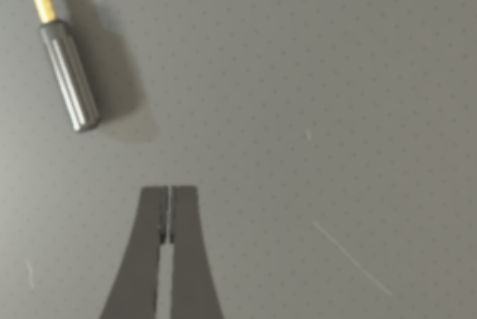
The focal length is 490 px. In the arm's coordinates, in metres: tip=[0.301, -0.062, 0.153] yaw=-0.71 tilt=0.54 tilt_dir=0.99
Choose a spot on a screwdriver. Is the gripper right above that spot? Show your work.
Screwdriver: pixel (52, 29)
Going straight down, the gripper lands at: (198, 133)
Offset right in the image ≈ -0.068 m
Offset up in the image ≈ 0.055 m
Image right, in the arm's axes = (cos(yaw), sin(yaw)) = (cos(-0.71), sin(-0.71)) = (0.758, -0.652)
Image up, in the arm's axes = (-sin(yaw), cos(yaw)) = (0.652, 0.758)
Move = offset right * image right + offset up * image up = -0.068 * (0.758, -0.652) + 0.055 * (0.652, 0.758) = (-0.016, 0.086) m
Goal = tip + move = (0.301, -0.062) + (-0.016, 0.086) = (0.285, 0.024) m
Length of the move = sqrt((-0.016)^2 + 0.086^2) = 0.087 m
Lined up (within 0.02 m)? 0.087 >= 0.02, so no
